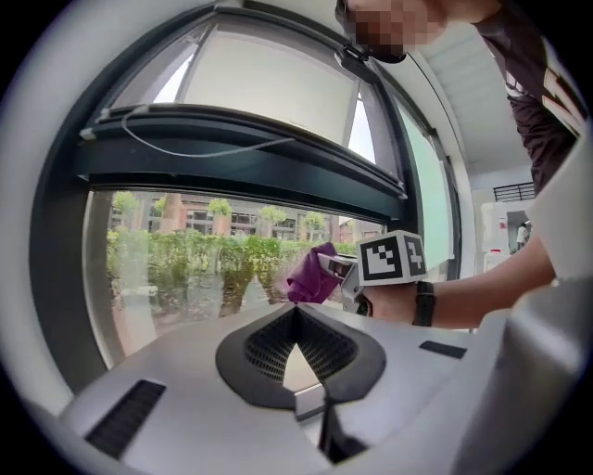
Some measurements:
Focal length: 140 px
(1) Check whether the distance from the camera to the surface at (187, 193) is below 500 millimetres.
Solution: yes
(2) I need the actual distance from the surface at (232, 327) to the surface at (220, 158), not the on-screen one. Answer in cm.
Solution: 21.8 centimetres
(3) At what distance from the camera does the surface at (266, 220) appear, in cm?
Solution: 32.2 centimetres
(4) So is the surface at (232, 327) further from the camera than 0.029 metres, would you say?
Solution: yes
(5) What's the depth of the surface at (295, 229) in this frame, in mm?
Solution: 355 millimetres
